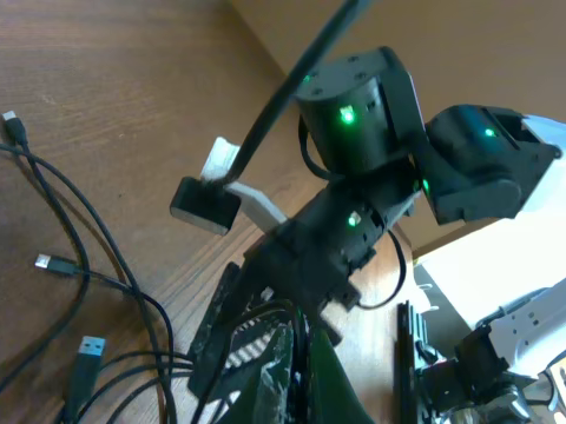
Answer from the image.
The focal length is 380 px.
1. Which sits further from the lens, point (491, 156) or point (408, 376)? Tell me briefly.
Point (408, 376) is farther.
2. Tell me the distance between the camera and point (168, 151). I need it in inches. Tell me briefly.
The camera is 17.0 inches from point (168, 151).
3. Please report the distance between the lens and point (374, 280). I need it in inches. Tell me briefly.
Roughly 27.2 inches from the viewpoint.
4. From the camera, how far is point (61, 273)? I need it in inches. Tell me briefly.
It's roughly 10.6 inches from the lens.
5. Camera distance of point (204, 61)? I need it in inches. Tell me briefly.
Maybe 24.5 inches.
6. the depth at point (165, 106)? I need it in inches. Tell me briefly.
About 18.6 inches.
7. Estimate the true distance between point (204, 61) and point (408, 376). I need it in inches. Tell me briefly.
About 22.8 inches, straight-line.
8. what is distance between point (491, 156) and point (374, 280)
I need it in inches. Tell me briefly.
19.0 inches or so.
